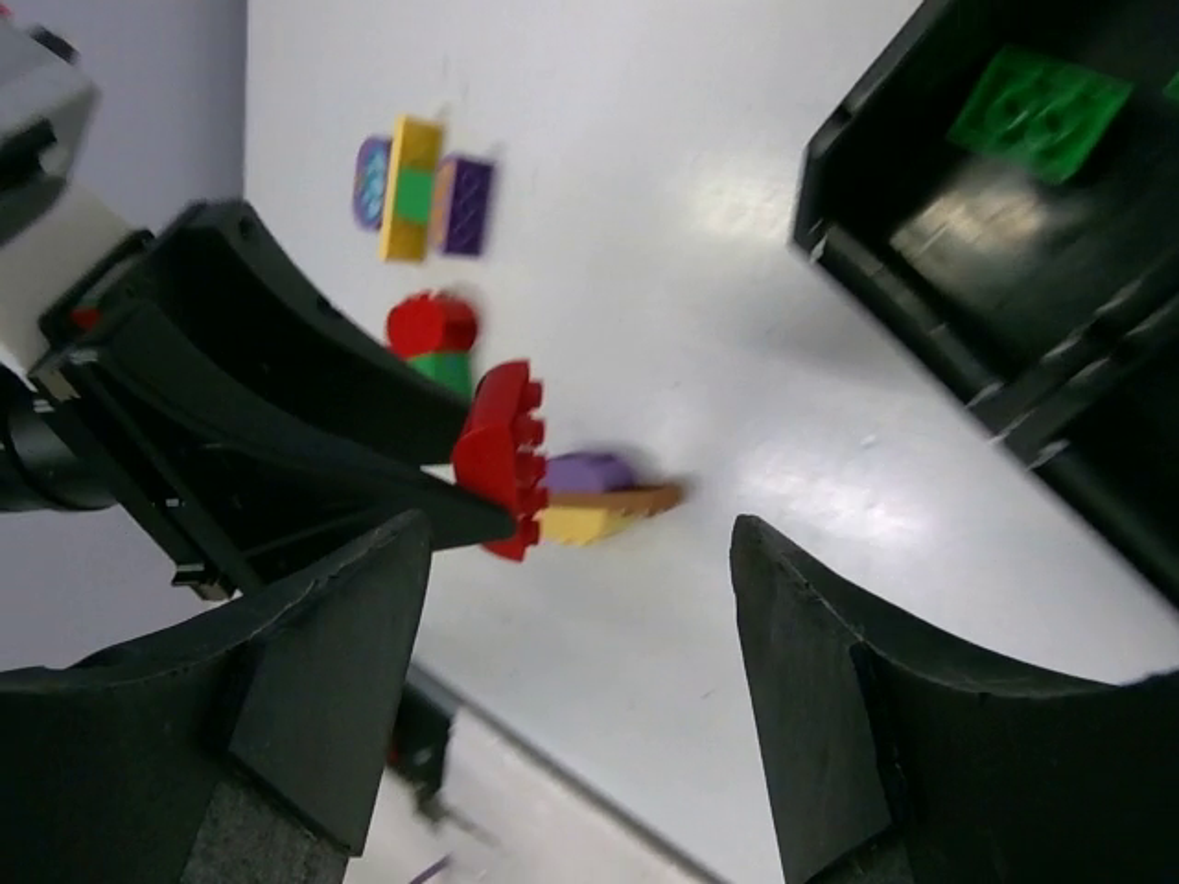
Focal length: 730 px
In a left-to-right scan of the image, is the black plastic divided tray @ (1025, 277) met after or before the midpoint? after
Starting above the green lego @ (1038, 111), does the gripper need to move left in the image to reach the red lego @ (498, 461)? yes
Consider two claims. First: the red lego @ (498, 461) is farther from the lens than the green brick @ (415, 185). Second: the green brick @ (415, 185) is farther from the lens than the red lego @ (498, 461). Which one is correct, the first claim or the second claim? the second claim
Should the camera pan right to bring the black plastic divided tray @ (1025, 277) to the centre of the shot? yes
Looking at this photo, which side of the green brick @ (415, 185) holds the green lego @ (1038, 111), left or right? right
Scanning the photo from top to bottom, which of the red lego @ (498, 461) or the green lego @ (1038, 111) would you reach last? the red lego
